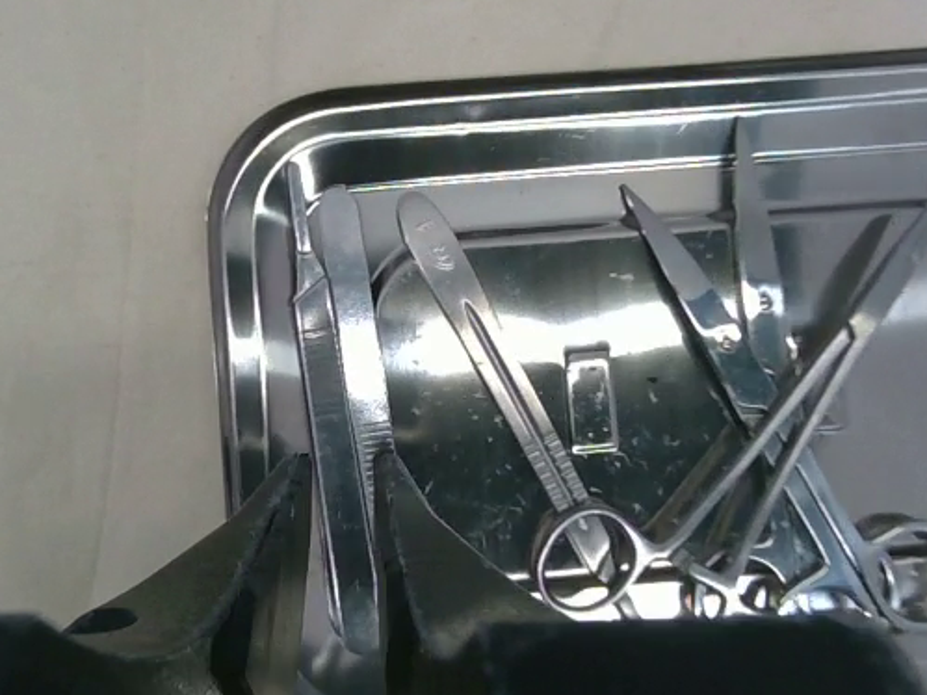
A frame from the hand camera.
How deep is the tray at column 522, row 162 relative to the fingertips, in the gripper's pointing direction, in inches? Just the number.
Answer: 3.1
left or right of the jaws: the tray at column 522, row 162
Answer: right
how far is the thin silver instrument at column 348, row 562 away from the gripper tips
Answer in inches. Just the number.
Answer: 1.7
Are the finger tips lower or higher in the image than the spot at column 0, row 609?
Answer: higher
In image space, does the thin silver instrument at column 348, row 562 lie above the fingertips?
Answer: no
